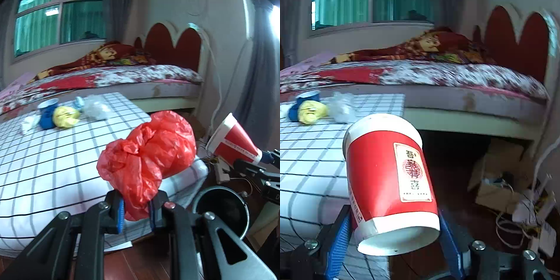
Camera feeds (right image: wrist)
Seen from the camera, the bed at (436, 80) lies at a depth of 68.7 cm.
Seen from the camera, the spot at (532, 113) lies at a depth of 75.7 cm.
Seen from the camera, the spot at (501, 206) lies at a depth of 70.6 cm.
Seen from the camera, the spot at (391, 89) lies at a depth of 68.7 cm.
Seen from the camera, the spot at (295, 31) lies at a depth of 160.1 cm.
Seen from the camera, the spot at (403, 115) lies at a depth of 75.3 cm.
